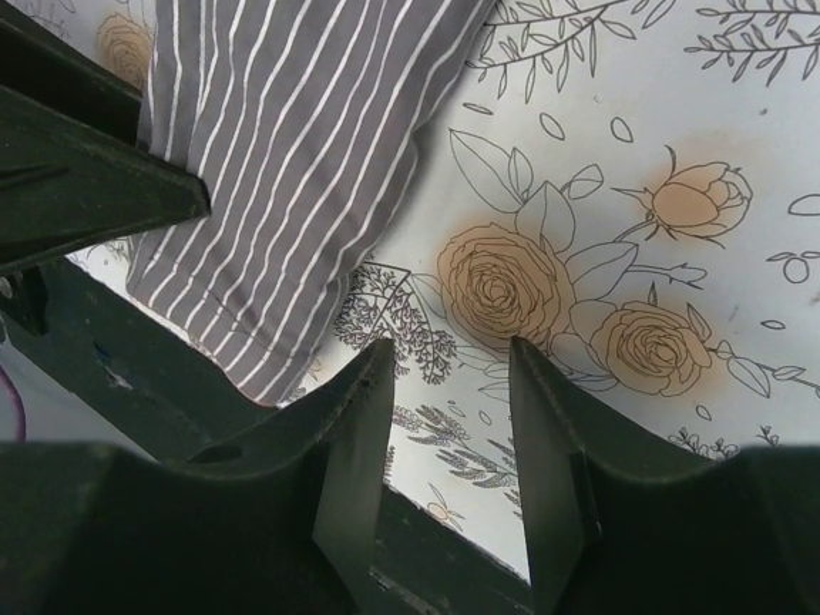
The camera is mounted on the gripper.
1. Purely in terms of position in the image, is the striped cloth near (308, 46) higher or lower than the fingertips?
The striped cloth near (308, 46) is higher in the image.
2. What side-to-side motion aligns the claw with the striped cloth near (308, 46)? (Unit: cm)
Looks like 3.4 cm to the left.
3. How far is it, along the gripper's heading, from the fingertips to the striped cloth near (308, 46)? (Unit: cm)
The striped cloth near (308, 46): 4.8 cm.
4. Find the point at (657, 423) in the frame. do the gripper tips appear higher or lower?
The gripper tips are higher in the frame.
